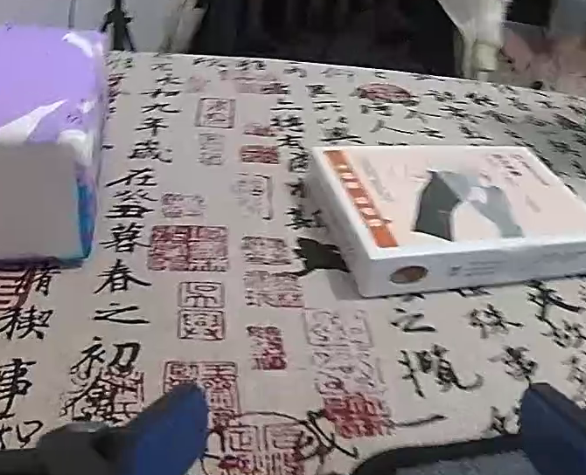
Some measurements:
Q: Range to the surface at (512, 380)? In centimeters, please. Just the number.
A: 23.4
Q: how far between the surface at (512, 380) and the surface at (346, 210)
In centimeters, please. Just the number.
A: 10.2
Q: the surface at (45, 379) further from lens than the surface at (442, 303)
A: no
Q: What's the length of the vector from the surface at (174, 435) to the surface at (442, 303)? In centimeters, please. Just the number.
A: 17.0
